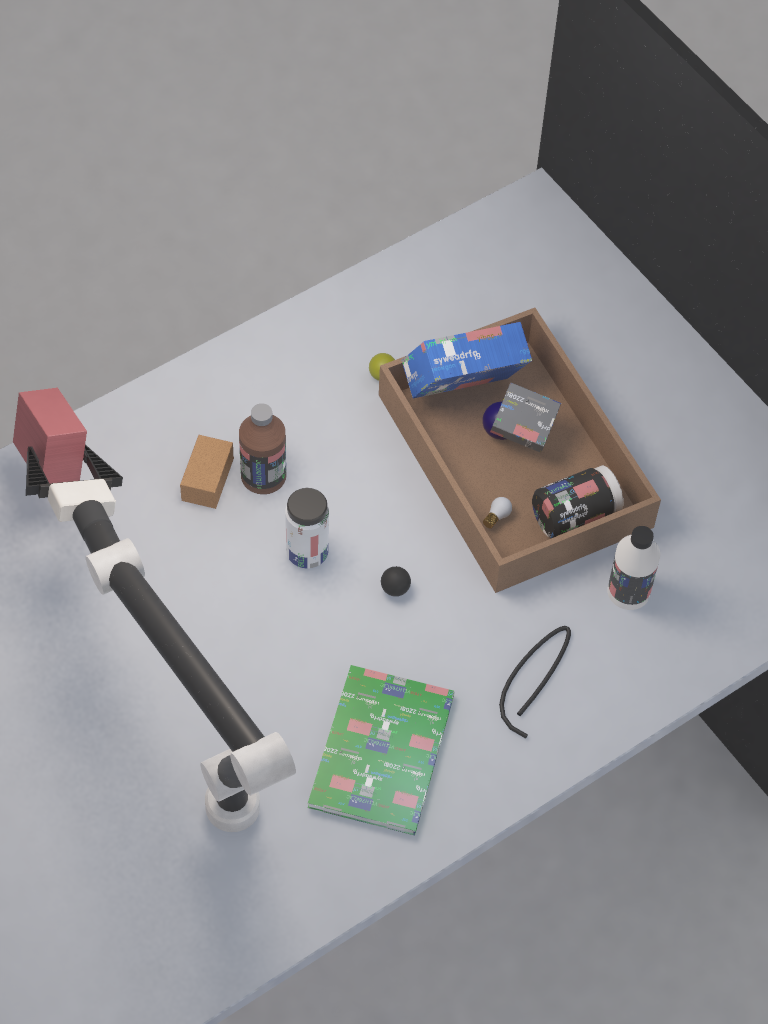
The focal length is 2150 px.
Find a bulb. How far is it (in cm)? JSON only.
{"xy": [498, 511], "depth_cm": 309.7}
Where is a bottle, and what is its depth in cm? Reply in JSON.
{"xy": [634, 569], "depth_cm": 295.8}
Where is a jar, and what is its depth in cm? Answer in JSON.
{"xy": [307, 528], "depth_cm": 297.5}
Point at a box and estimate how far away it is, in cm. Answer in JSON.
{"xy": [50, 433], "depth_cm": 294.4}
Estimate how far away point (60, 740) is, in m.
2.912
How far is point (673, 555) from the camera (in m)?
3.099
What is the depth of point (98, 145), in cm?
470.7
